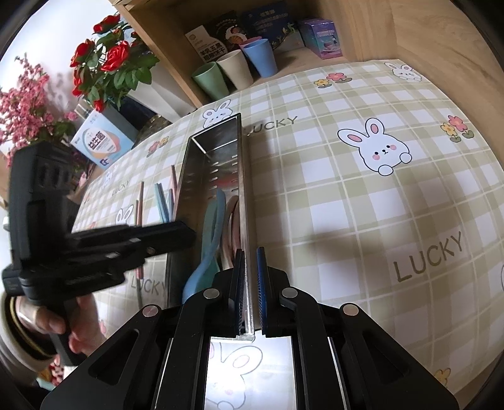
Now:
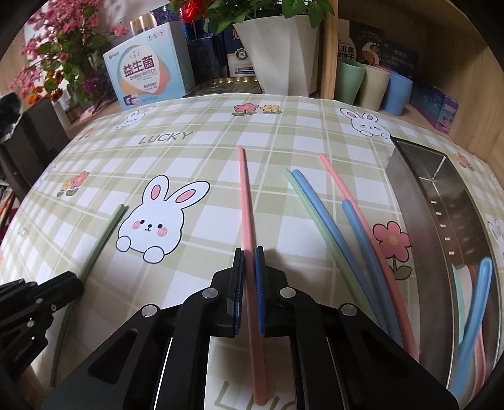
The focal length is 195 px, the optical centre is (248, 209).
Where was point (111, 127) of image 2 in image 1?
[99, 188]
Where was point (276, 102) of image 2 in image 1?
[168, 133]
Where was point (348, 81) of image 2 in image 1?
[207, 84]
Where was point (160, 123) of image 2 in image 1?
[119, 177]
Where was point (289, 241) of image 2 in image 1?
[150, 218]
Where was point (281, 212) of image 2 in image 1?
[150, 207]
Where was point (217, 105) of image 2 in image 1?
[142, 151]
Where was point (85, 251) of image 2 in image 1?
hidden
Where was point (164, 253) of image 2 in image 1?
hidden
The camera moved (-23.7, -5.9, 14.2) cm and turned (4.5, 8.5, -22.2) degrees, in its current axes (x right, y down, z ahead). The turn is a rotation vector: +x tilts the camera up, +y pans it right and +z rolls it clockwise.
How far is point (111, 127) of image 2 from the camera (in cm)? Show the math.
In image 1: (99, 188)
Lens distortion: too large to triangulate
Depth ≈ 34.4 cm
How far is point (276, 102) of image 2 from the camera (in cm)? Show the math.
In image 1: (168, 133)
Lens distortion: too large to triangulate
Depth ≈ 30.0 cm
